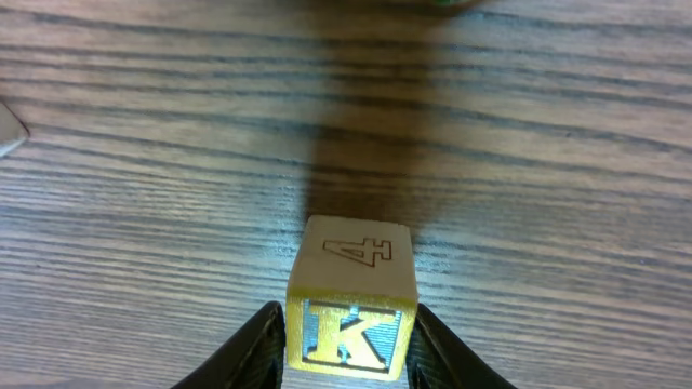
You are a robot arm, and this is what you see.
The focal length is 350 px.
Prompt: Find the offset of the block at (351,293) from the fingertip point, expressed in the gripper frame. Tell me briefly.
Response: 0.2 cm right, 1.8 cm up and 0.9 cm back, relative to the hand.

